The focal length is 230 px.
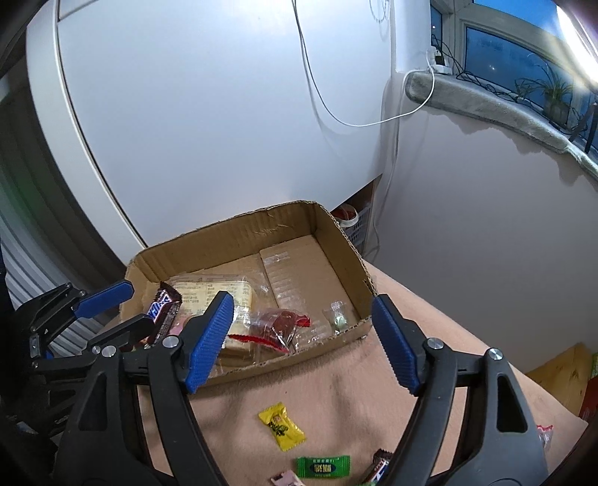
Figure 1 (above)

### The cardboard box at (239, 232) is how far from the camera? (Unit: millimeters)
284

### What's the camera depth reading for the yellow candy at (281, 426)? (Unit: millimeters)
155

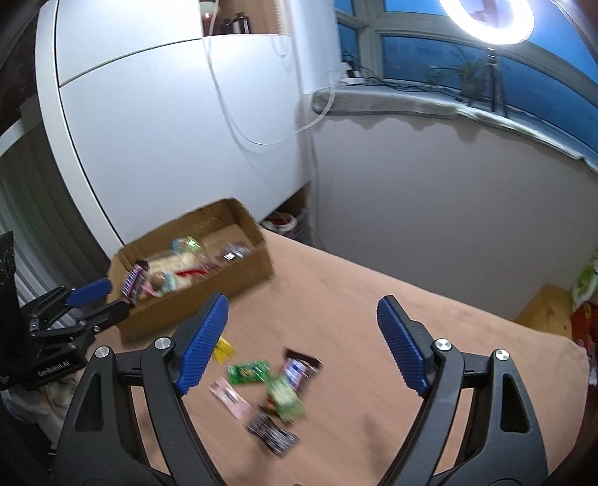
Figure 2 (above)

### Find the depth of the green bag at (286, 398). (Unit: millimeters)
178

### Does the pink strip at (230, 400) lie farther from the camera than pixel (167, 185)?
No

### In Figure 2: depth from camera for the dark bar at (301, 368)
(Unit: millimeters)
208

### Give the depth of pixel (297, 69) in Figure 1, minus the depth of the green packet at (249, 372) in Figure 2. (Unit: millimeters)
68

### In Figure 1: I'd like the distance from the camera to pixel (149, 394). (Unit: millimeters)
175

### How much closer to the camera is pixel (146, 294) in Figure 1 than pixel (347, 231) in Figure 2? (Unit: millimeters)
619

